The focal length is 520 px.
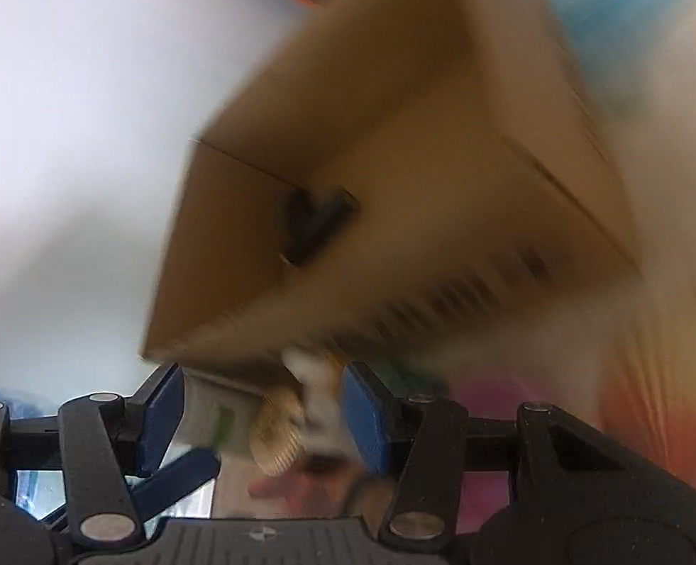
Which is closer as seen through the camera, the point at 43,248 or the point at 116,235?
the point at 43,248

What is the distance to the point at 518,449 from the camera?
0.082m

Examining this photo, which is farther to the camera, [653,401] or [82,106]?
[82,106]

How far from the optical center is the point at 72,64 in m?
0.965

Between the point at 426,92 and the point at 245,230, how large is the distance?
20.5 centimetres

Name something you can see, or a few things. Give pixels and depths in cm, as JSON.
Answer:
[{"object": "box", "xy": [410, 120], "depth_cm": 40.6}]

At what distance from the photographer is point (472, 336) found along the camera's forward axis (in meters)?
0.284

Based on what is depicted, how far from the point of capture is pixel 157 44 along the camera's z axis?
112.5cm

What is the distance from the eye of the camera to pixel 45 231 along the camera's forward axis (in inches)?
34.17

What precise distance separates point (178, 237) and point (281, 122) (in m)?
0.135

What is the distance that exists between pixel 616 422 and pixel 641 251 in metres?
0.080

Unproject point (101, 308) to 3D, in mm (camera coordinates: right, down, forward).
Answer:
(-458, 53, 915)

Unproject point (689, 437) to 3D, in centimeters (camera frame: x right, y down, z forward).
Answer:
(14.5, 6.5, 18.1)

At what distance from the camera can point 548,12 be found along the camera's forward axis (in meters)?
0.294

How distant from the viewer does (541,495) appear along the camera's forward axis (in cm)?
6.4

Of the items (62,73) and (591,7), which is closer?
(591,7)

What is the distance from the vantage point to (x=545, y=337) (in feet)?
0.842

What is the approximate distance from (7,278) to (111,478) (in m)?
0.930
